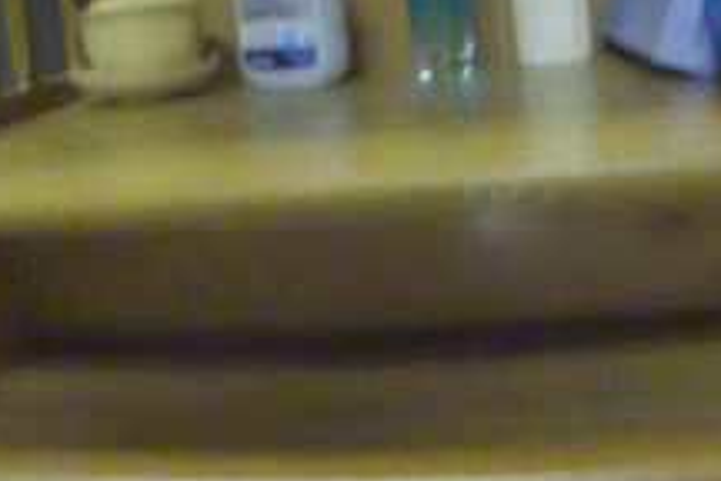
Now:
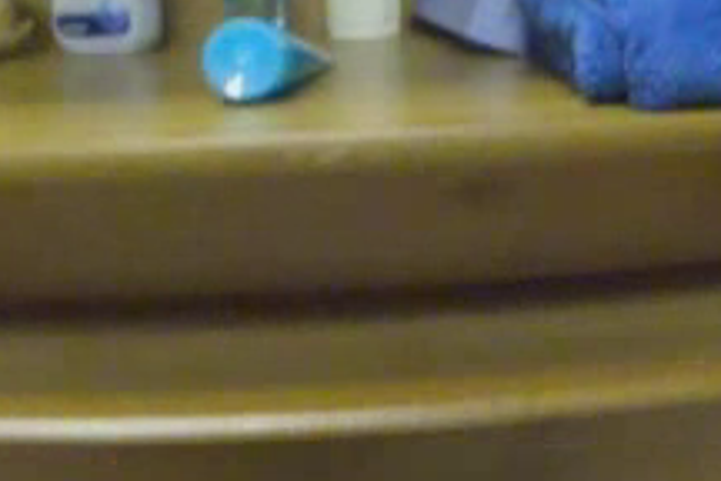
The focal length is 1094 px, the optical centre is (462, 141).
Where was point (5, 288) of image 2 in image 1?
[196, 323]
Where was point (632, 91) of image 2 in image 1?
out of view
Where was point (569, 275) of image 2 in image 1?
out of view
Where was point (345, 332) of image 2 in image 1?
[538, 366]
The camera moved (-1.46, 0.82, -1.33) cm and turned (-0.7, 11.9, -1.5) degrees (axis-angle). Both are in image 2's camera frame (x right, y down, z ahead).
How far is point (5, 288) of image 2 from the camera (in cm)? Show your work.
Same point in image 1: (196, 323)
Lens distortion: too large to triangulate
Depth ≈ 47.4 cm
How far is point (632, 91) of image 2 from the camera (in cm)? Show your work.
Same point in image 1: out of view, so can't triangulate
Depth ≈ 36.6 cm
